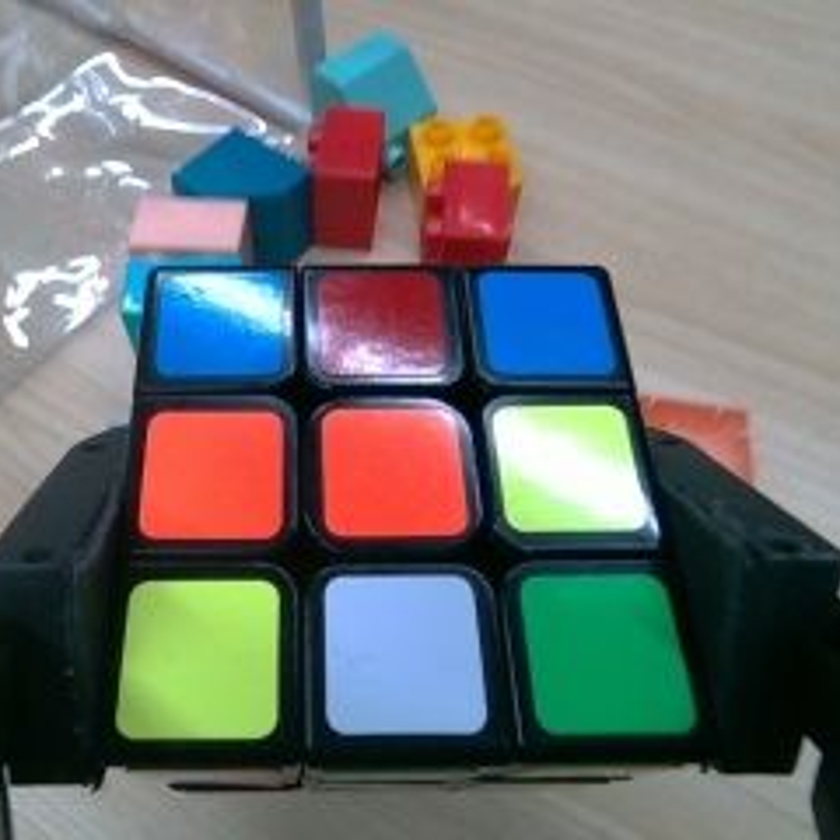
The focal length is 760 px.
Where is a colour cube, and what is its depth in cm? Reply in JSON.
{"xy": [397, 621], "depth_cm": 7.5}
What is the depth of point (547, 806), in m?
0.164
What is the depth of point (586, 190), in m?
0.261
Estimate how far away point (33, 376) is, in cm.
22.6
